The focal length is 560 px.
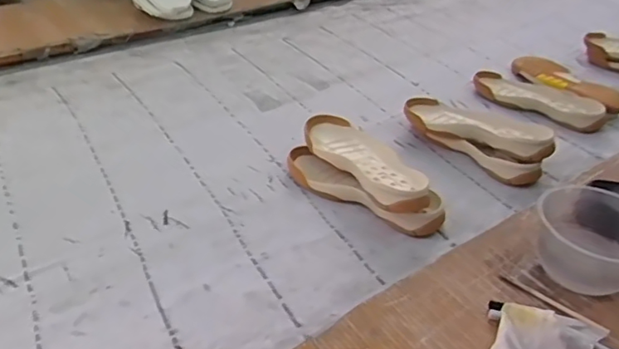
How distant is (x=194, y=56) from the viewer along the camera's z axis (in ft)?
3.876

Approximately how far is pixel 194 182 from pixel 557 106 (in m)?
0.691

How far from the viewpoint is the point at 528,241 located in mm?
729

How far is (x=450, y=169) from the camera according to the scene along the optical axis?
90.0 centimetres

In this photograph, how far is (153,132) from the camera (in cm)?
93.4

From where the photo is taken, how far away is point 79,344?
1.968ft

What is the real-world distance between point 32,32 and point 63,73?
0.503ft

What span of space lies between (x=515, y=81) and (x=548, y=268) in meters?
0.592

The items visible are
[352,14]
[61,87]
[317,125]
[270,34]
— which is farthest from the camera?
[352,14]

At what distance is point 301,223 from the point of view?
2.528 ft

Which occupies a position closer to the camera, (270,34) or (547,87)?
(547,87)

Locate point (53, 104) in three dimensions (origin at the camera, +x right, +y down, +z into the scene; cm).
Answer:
(-45.0, -12.3, 98.4)

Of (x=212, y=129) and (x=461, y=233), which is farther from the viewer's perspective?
(x=212, y=129)

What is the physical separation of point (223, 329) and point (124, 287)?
136 mm

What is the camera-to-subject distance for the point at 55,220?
2.479ft

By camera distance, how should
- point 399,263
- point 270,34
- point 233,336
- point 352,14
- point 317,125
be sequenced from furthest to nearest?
point 352,14 > point 270,34 > point 317,125 > point 399,263 > point 233,336

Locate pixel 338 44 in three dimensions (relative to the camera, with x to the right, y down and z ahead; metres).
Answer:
(0.065, -0.294, 1.269)

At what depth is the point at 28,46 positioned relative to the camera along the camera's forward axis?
1.117 metres

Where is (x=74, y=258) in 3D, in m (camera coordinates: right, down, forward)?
(-0.295, 0.105, 0.702)

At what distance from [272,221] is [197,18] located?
0.684 m

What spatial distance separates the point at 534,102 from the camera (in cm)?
107.4

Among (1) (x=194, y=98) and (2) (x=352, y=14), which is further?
(2) (x=352, y=14)

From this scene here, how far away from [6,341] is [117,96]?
1.720 ft
